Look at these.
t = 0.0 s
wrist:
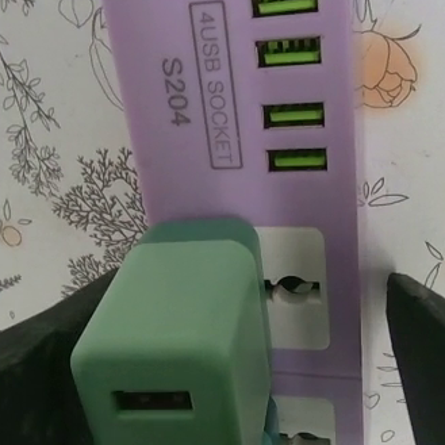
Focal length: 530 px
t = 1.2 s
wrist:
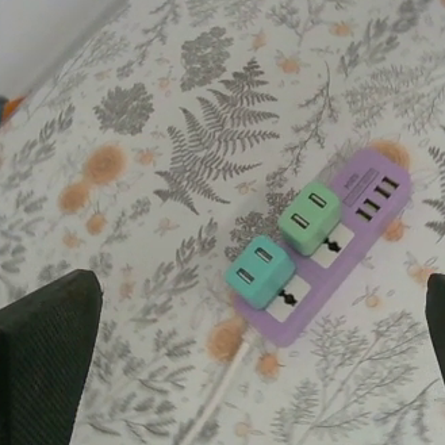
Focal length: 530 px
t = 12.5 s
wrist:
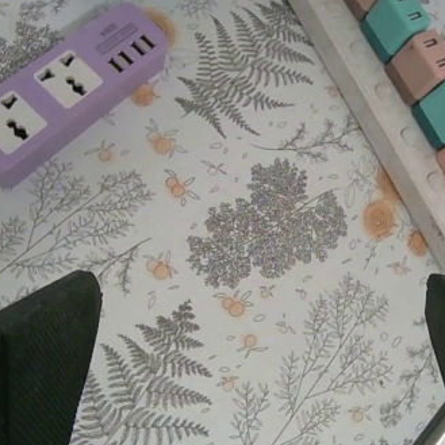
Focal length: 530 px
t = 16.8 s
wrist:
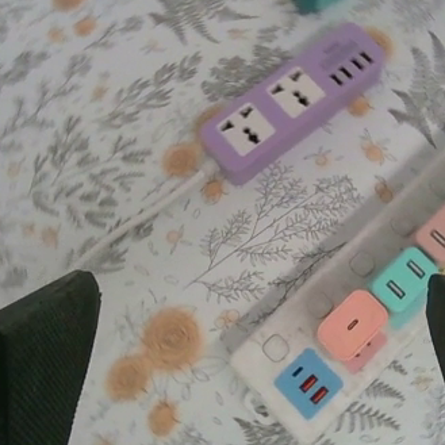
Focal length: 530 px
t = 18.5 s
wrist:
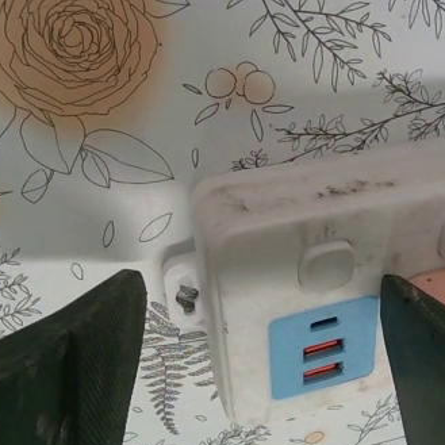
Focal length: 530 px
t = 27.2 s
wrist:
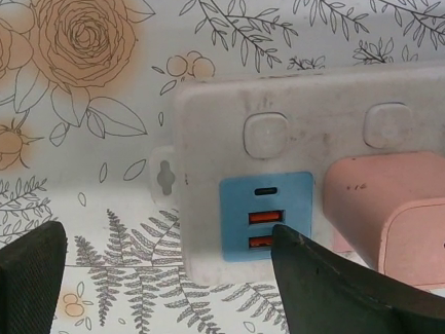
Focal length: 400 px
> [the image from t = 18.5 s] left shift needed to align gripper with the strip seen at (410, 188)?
no
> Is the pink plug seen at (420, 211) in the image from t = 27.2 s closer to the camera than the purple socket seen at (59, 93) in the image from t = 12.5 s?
yes
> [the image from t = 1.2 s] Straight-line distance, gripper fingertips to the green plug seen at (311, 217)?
20 centimetres
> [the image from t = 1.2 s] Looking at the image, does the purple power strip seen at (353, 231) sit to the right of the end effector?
yes
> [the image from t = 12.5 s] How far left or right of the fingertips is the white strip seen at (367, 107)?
9 centimetres right
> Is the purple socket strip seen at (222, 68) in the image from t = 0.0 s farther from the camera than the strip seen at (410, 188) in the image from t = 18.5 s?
no
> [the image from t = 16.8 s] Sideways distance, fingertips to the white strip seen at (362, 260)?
7 centimetres right
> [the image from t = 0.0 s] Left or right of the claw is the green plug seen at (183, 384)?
left
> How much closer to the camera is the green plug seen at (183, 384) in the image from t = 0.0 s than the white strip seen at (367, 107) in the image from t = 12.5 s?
35 centimetres
